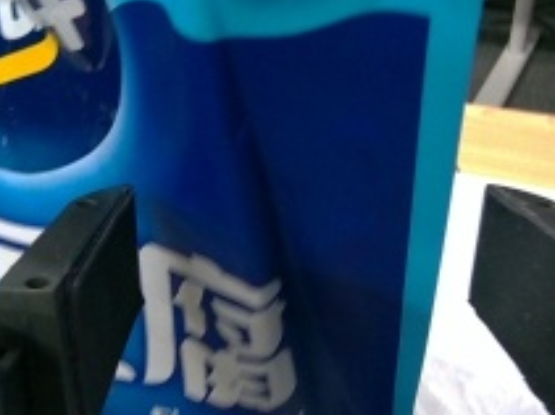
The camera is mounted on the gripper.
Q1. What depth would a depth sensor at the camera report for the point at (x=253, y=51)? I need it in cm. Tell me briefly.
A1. Estimated at 9.5 cm.

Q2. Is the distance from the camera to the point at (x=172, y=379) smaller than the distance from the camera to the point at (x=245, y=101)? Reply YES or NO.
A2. NO

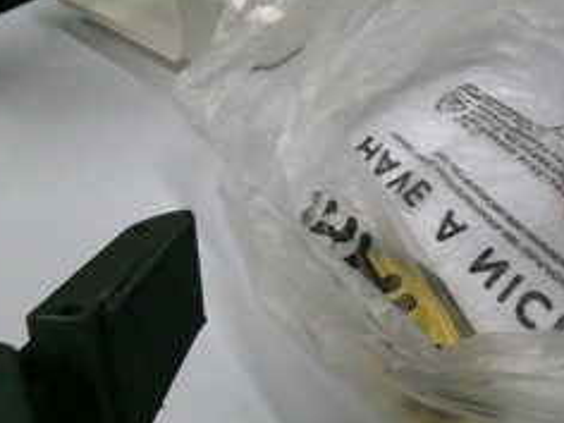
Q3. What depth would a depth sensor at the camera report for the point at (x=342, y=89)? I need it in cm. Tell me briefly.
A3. Estimated at 25.6 cm.

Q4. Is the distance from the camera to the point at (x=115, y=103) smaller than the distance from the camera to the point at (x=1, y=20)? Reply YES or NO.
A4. YES

